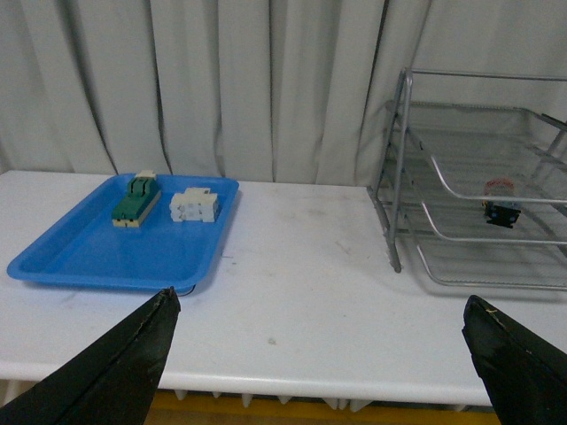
Q: Farther one, the point at <247, 78> or the point at <517, 271>? Tell me briefly.
A: the point at <247, 78>
Q: Which of the two, the point at <396, 210> or the point at <17, 319>, is further from the camera? Answer in a sentence.
A: That's the point at <396, 210>.
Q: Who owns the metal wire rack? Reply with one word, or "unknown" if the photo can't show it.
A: Unknown
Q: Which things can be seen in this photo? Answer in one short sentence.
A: There is a blue tray holding a green object and a white object, a grey wire rack holding a dark and reddish item, a white table, a pale curtain, and two black gripper fingers.
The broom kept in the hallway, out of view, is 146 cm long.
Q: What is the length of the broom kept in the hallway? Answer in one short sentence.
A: The broom is 146 cm long.
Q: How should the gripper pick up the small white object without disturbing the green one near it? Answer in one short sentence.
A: Lower the open jaws straight down over it, close them gently, and lift it straight up.
